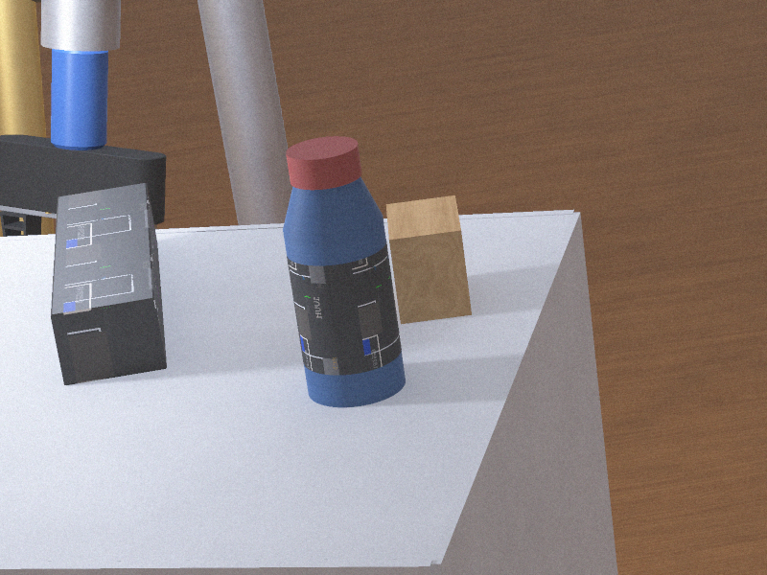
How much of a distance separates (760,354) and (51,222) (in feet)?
2.623

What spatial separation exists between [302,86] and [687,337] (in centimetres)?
128.7

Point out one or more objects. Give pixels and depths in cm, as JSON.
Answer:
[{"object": "bottle", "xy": [340, 277], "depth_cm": 89.9}, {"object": "box", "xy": [106, 286], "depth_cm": 99.6}]

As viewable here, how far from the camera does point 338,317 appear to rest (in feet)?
2.972

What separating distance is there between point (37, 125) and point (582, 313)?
903 millimetres

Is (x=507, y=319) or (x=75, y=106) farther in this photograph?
(x=75, y=106)

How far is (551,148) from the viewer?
3053 mm

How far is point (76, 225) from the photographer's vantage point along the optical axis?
108.3cm

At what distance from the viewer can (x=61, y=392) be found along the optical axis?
38.47 inches

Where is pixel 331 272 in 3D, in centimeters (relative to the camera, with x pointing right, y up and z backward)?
(-2.1, 0.6, -89.9)

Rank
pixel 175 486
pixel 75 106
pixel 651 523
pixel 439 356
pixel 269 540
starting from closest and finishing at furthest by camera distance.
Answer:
pixel 269 540
pixel 175 486
pixel 439 356
pixel 75 106
pixel 651 523

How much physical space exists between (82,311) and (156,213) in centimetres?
59.4

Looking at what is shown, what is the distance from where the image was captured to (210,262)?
111.1 cm

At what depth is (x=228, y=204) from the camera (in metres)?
3.006

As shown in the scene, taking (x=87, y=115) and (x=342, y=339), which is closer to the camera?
(x=342, y=339)

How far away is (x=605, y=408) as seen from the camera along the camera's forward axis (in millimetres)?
2233

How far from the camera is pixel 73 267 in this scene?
3.364 ft

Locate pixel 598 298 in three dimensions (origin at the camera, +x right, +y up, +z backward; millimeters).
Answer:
(247, -13, -2513)
